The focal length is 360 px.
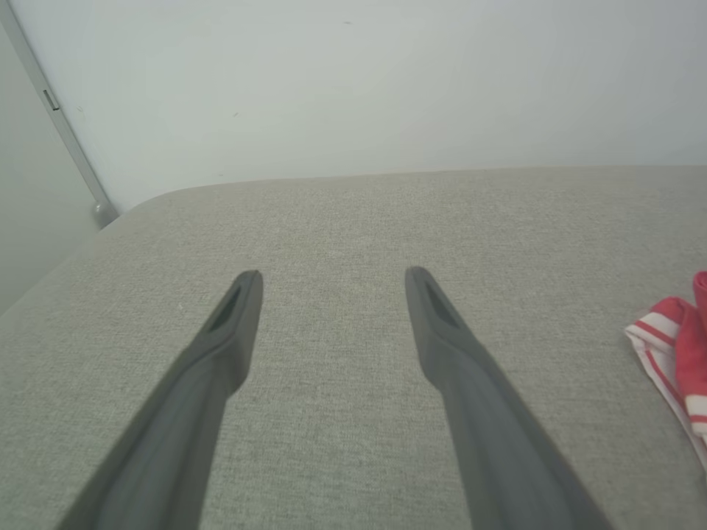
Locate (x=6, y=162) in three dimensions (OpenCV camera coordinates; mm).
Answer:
(-574, -170, 567)

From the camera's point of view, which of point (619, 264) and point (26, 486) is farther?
point (619, 264)

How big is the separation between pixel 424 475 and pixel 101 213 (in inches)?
33.45

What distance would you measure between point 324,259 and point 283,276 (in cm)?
3.7

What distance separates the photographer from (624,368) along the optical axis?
0.20 m

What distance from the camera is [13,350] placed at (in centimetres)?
26.7

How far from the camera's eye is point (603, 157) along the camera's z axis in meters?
0.58

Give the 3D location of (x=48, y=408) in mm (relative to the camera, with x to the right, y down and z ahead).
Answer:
(-189, 90, 218)

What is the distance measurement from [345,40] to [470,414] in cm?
59.0

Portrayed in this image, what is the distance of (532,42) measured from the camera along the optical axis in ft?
1.63

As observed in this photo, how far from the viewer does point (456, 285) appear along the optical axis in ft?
0.85

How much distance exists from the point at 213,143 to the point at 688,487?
72.8 cm

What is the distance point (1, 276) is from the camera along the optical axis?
1.867 ft

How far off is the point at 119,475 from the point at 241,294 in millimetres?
46

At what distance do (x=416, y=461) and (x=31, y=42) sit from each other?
86.2 cm

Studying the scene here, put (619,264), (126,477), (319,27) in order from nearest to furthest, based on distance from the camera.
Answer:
(126,477)
(619,264)
(319,27)

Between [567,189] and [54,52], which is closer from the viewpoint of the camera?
[567,189]

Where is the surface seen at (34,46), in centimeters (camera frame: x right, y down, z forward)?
(-55.7, -38.1, 58.6)

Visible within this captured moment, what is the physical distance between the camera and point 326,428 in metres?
0.19

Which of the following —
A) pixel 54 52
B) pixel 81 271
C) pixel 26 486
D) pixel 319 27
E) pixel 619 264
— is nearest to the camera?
pixel 26 486

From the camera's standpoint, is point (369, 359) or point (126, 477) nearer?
point (126, 477)

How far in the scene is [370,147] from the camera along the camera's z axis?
623 mm

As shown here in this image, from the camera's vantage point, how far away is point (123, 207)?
31.03 inches
